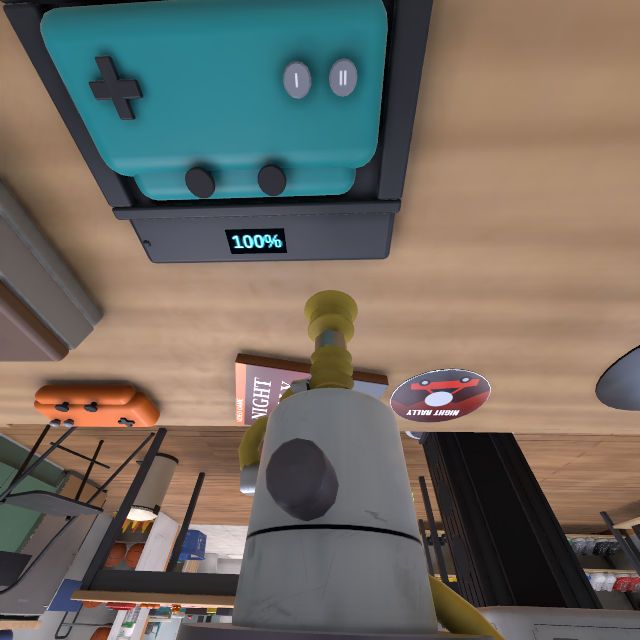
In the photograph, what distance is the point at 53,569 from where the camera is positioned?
2118mm

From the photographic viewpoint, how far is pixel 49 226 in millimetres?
200

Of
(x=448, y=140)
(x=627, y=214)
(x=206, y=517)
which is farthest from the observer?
(x=206, y=517)

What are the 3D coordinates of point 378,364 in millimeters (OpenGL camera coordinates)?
(65, -49, -295)

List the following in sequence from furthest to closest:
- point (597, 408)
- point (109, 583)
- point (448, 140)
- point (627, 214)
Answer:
point (109, 583)
point (597, 408)
point (627, 214)
point (448, 140)

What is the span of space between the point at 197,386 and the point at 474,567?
984 millimetres

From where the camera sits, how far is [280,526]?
0.051 m

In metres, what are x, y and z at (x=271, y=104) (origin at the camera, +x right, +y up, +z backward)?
(-0.021, 0.092, -0.114)

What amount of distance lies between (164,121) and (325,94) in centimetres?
7.2

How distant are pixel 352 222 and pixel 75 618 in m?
4.996

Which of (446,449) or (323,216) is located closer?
(323,216)

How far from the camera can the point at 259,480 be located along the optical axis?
64 millimetres

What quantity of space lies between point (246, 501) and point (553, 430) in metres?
3.186

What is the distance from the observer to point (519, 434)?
1.671m

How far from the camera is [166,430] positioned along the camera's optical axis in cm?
175.9

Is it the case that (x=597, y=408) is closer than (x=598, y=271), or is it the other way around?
(x=598, y=271)

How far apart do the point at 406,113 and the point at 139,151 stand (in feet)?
0.425

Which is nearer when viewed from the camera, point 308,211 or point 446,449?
point 308,211

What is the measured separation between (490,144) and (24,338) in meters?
0.341

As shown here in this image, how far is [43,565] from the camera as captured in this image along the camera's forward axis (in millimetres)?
2045

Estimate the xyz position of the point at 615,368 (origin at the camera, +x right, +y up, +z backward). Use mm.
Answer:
(316, -52, -285)

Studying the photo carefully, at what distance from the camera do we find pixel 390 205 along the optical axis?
158 mm

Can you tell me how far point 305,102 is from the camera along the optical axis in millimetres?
114
